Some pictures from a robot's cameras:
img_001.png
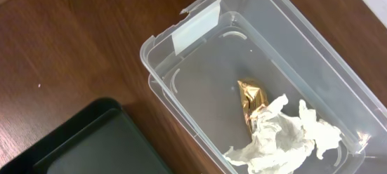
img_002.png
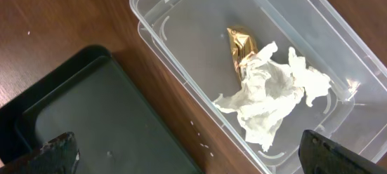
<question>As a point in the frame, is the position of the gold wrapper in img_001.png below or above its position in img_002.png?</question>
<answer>Below</answer>
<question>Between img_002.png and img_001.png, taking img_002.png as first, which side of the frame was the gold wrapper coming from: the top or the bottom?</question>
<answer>The top</answer>
